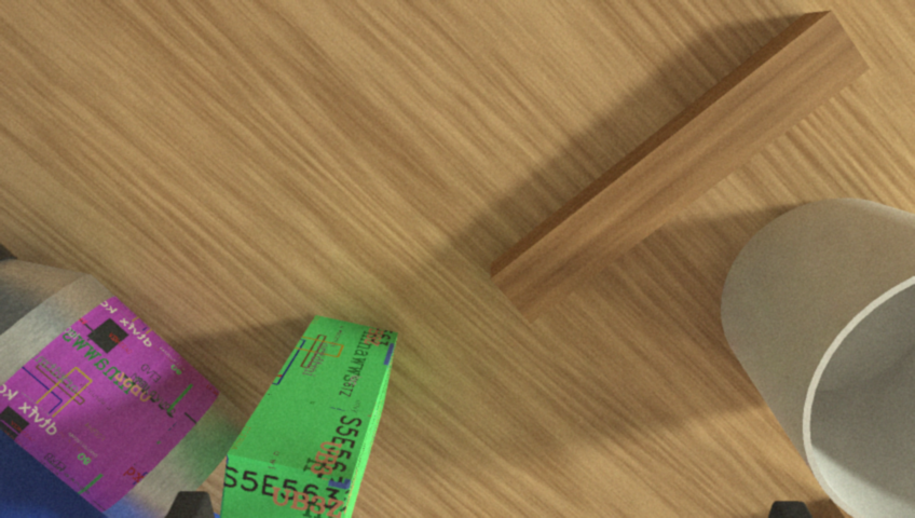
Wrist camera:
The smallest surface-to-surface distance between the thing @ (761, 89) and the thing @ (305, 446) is 44 mm.
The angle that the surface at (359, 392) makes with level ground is 90 deg.
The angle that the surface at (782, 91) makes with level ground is 0 deg.
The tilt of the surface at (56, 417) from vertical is 76 deg.
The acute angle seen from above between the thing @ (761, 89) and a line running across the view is 41 deg.
